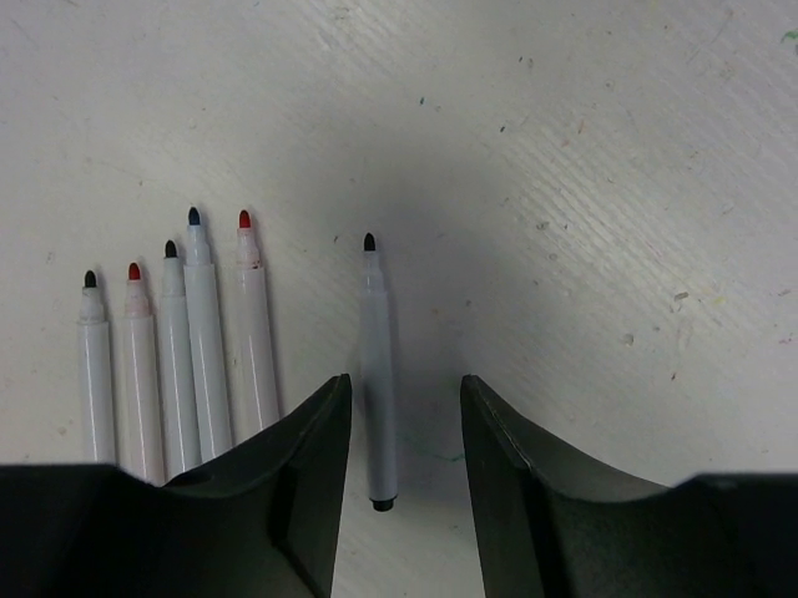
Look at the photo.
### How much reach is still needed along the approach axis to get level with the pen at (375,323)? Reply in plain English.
0.012 metres from the fingertips.

